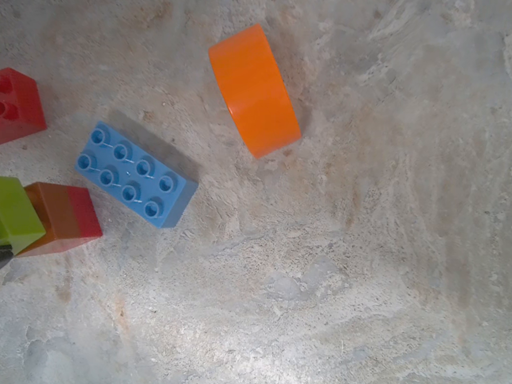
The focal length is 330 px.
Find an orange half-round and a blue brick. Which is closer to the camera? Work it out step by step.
Orange half-round: pixel (246, 71), depth ≈ 17.0 cm
Blue brick: pixel (149, 187), depth ≈ 19.5 cm
Comparison: 17.0 < 19.5
Closer: orange half-round
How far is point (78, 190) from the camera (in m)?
0.213
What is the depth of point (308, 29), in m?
0.205
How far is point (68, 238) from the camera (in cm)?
19.2
